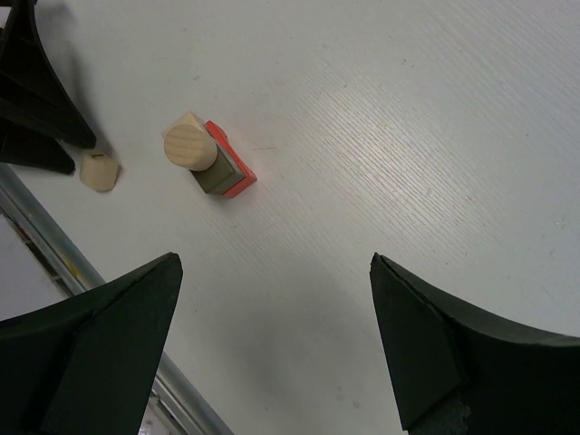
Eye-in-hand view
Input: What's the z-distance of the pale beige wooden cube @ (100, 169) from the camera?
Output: Along the camera's viewing axis, the pale beige wooden cube @ (100, 169) is 33.6 cm out.
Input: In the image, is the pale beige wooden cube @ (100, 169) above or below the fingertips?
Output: The pale beige wooden cube @ (100, 169) appears above the fingertips in the image.
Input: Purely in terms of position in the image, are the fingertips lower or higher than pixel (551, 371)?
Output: The fingertips are higher in the image.
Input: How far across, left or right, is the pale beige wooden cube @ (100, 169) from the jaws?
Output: For the fingers to line up with the pale beige wooden cube @ (100, 169), the hand should shift 17.6 cm left.
